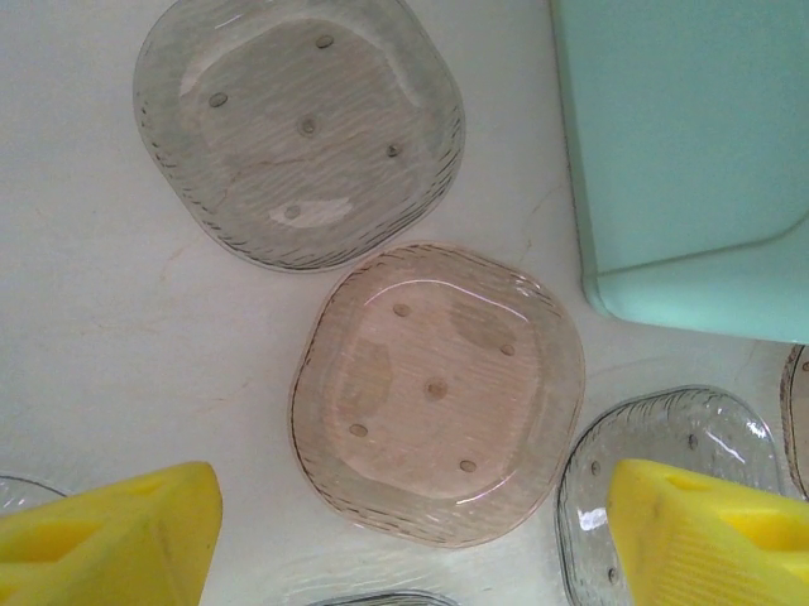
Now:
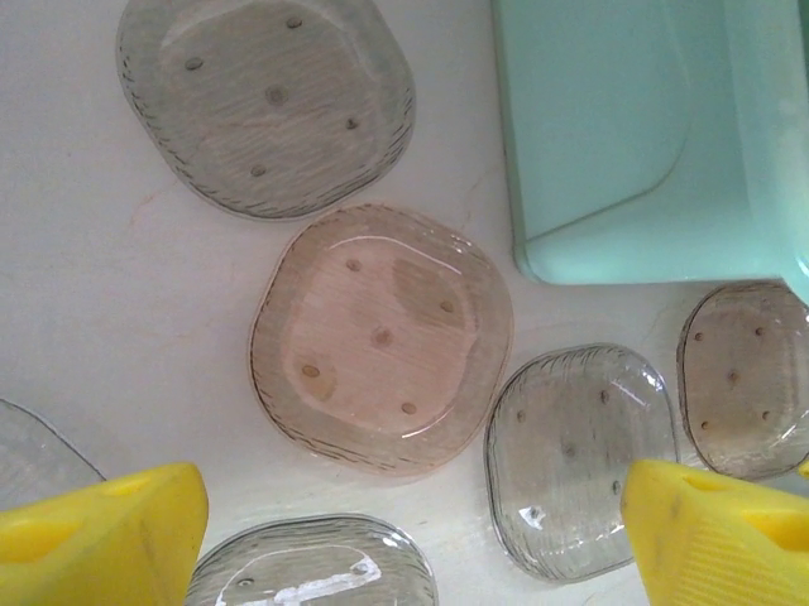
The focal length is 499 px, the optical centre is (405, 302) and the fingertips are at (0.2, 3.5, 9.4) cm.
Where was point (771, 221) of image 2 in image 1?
out of view
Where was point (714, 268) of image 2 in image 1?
out of view
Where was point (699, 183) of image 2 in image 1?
out of view
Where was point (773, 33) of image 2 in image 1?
out of view
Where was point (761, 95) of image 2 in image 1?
out of view
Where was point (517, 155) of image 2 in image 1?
[585, 174]
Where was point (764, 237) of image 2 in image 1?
out of view
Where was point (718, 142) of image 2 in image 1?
out of view
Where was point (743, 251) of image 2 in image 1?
out of view
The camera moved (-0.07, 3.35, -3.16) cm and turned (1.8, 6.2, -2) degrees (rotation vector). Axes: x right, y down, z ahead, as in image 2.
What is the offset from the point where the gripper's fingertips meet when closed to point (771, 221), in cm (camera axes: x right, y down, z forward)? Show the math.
Match in image 1: out of view, so can't triangulate
Depth by eye ≈ 14.0 cm
Right of the camera = (x − centre x) × depth / focal length = (771 − 405) × 14.0 / 499 = 10.3 cm
Down from the camera = (y − centre y) × depth / focal length = (221 − 302) × 14.0 / 499 = -2.3 cm
Offset = (right, down, depth) − fingertips = (10.3, -2.3, 14.0) − (0.2, 3.5, 9.4) = (10.1, -5.8, 4.6) cm
Would closing now pinch that exact spot? no
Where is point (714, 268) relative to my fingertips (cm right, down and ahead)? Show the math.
Match in image 1: out of view, so can't triangulate
Depth by eye ≈ 18.1 cm
Right of the camera ≈ 11.4 cm
Down from the camera ≈ -1.2 cm
Offset = (right, down, depth) − fingertips = (11.4, -1.2, 18.1) − (0.2, 3.5, 9.4) = (11.2, -4.7, 8.7) cm
Would closing now pinch that exact spot? no
